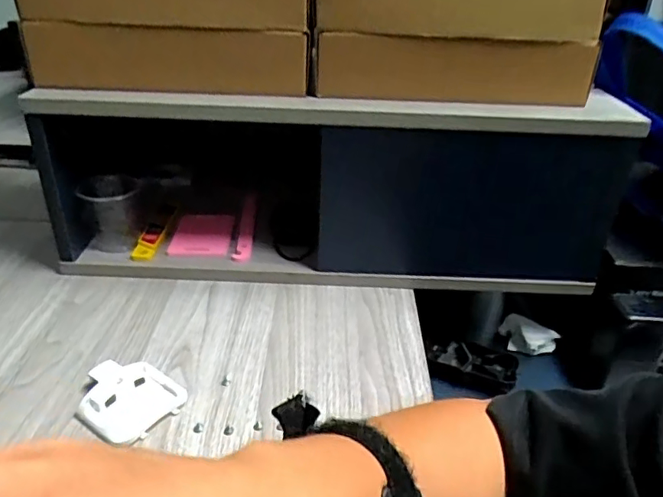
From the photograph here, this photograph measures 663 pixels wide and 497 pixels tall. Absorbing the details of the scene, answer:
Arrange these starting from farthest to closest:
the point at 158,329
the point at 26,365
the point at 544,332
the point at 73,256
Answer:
1. the point at 544,332
2. the point at 73,256
3. the point at 158,329
4. the point at 26,365

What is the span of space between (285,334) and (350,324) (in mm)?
67

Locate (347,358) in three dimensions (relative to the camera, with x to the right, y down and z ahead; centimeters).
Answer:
(1.5, 10.4, 51.3)

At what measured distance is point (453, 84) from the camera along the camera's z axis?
1.979 feet

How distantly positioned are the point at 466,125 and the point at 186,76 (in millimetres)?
277

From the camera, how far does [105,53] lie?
0.532 metres

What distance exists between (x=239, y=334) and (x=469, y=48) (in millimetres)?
352

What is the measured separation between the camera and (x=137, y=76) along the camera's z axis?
54.7 cm

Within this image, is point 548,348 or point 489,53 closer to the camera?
point 489,53

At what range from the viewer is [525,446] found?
0.299 m

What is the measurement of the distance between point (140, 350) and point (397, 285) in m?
0.278

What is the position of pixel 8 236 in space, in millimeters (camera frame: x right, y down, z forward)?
(-395, -14, 669)

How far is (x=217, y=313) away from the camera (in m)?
0.562

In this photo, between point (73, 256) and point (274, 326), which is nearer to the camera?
point (274, 326)

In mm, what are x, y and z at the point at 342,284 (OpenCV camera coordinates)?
(12, 41, 614)

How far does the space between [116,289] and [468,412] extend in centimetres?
41.8

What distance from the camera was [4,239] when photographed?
0.664m

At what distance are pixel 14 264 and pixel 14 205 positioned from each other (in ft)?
0.470

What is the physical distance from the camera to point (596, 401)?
294 mm

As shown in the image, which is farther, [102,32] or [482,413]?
[102,32]

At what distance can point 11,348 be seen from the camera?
505mm

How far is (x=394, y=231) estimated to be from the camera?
60.2 centimetres

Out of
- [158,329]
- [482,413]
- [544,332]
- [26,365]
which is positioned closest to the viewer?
[482,413]
